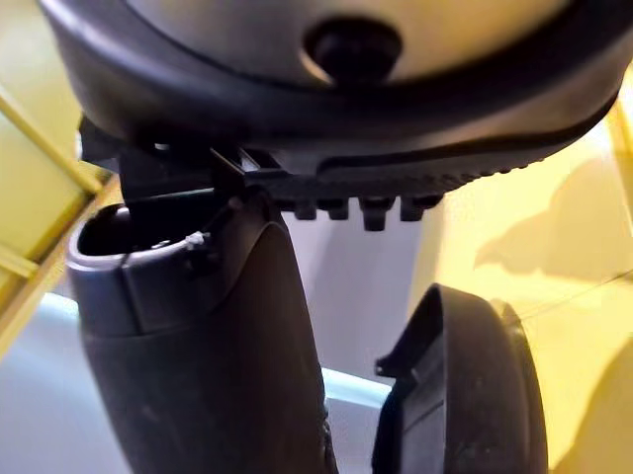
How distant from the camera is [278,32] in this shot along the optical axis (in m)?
0.046

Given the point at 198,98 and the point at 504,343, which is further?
the point at 504,343

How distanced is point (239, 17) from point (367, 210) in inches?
2.64

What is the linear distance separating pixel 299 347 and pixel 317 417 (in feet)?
0.079

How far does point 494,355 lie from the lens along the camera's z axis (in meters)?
0.097

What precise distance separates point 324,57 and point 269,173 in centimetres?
3.7

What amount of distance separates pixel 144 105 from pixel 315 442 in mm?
94

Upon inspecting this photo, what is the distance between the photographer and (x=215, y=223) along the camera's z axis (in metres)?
0.055

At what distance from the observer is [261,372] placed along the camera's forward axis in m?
0.066

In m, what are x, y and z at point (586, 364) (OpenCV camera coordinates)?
(0.126, 0.059, 0.141)

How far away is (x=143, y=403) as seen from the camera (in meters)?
0.053

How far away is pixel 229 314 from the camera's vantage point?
0.183 ft

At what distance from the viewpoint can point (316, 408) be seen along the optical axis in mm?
90

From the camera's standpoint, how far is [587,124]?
0.063 m

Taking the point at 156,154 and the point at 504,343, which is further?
the point at 504,343

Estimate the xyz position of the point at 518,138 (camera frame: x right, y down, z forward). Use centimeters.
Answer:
(4.0, -2.1, 6.1)

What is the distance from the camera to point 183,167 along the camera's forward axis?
0.203 feet

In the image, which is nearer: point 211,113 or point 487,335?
point 211,113

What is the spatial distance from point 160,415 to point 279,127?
5.7cm

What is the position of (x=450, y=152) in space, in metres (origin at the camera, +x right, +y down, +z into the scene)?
(0.027, -0.019, 0.064)
